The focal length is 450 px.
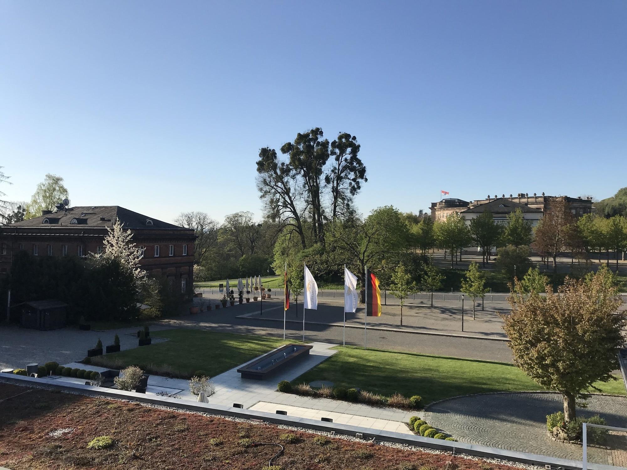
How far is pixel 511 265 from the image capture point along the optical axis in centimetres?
5450

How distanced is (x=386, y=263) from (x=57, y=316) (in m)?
28.2

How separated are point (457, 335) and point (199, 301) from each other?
29.2 metres

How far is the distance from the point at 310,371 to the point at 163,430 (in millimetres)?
10001

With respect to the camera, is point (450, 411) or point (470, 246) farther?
point (470, 246)

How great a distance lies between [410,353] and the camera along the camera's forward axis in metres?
26.4

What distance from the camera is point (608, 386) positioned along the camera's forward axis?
20.2m

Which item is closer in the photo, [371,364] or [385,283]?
[371,364]

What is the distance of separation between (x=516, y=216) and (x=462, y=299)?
3668 centimetres

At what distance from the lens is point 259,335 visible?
103ft

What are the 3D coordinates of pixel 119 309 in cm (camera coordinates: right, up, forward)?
(-1531, -589, 3550)

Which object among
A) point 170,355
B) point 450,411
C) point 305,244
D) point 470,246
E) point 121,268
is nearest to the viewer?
point 450,411

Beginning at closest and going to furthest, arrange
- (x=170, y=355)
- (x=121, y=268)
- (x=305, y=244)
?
(x=170, y=355)
(x=121, y=268)
(x=305, y=244)

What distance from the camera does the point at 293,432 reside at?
1322 centimetres

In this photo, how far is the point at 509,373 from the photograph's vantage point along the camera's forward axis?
2194cm

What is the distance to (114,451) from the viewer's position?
12055 millimetres

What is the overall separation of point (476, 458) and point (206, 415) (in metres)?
8.26

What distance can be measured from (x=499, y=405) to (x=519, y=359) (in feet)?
11.4

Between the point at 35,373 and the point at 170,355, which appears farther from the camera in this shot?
the point at 170,355

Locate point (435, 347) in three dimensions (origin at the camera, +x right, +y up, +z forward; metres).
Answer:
(7.68, -7.08, 28.30)

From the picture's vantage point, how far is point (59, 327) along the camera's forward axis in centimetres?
3259

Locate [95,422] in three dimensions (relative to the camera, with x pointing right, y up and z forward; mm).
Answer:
(-6736, -5815, 13891)

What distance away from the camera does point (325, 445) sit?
1234 cm
